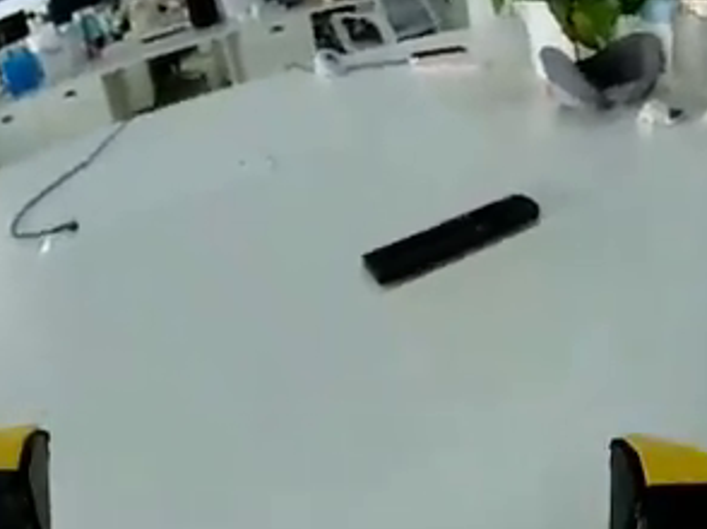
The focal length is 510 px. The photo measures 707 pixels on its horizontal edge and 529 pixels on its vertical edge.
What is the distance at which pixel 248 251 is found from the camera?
1.466ft

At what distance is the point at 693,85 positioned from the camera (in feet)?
1.654

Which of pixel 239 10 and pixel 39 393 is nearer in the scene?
pixel 39 393

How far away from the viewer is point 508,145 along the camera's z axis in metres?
0.527

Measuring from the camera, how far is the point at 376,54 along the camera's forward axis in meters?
1.052

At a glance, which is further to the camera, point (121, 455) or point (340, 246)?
point (340, 246)

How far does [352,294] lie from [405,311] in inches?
1.81

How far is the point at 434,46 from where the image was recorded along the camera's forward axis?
103.1 cm

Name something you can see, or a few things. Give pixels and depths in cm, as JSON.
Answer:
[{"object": "broad white table", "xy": [263, 412], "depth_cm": 29.1}, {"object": "slim black bar-shaped remote control", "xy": [453, 239], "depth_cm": 39.1}]

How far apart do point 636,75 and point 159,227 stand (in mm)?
615

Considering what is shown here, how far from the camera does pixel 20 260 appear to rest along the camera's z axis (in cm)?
51.9

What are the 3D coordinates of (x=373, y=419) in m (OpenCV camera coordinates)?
(0.011, 0.086, 0.272)

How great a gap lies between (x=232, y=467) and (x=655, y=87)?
2.117ft

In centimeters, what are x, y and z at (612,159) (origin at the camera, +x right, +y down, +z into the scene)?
(25.9, -9.6, 45.3)

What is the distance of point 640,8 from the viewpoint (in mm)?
548

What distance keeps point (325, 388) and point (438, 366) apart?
0.222ft

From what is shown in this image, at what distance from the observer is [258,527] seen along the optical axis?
22.4cm

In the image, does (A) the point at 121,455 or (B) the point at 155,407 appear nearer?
(A) the point at 121,455
